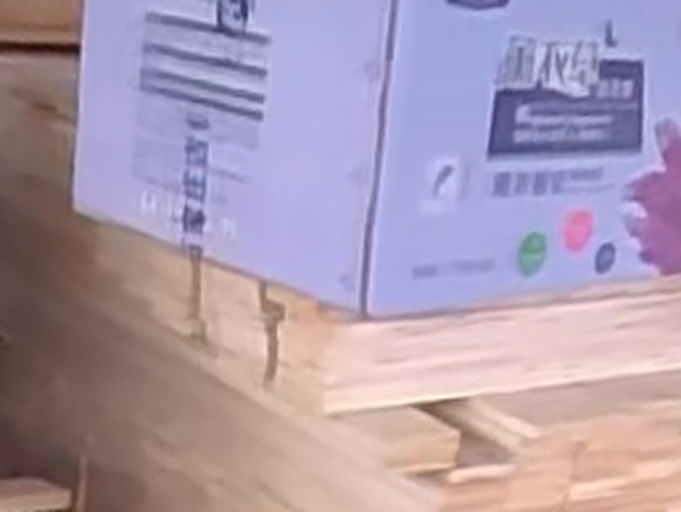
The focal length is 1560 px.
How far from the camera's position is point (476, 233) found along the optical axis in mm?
1201

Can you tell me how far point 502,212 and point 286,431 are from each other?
0.902ft

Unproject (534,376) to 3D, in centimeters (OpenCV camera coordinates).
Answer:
(17.7, 10.9, 141.0)

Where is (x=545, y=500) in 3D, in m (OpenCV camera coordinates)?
(0.176, 0.210, 1.329)

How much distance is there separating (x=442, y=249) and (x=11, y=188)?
659 mm

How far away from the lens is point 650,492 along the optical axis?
1413 millimetres

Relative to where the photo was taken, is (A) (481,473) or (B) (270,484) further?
(B) (270,484)

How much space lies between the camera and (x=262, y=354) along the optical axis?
50.71 inches

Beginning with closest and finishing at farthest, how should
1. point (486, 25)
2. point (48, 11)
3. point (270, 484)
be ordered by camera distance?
1. point (486, 25)
2. point (270, 484)
3. point (48, 11)

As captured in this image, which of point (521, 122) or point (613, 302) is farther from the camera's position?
point (613, 302)

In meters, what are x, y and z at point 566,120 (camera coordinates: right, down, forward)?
(0.187, -0.112, 1.287)

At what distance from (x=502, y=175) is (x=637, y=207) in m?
0.193

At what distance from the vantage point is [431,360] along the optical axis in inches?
51.21

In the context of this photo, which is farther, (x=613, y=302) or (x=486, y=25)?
(x=613, y=302)

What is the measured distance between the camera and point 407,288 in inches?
47.36

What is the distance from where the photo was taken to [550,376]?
1.424 meters

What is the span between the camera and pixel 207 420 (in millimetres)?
1499

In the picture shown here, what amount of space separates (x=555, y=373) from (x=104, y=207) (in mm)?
438

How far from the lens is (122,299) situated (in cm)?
155.3

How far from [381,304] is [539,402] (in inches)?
7.85

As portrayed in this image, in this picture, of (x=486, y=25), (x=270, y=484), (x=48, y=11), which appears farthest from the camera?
(x=48, y=11)

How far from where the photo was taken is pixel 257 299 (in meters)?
1.253

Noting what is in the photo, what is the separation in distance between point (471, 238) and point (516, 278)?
0.071 m
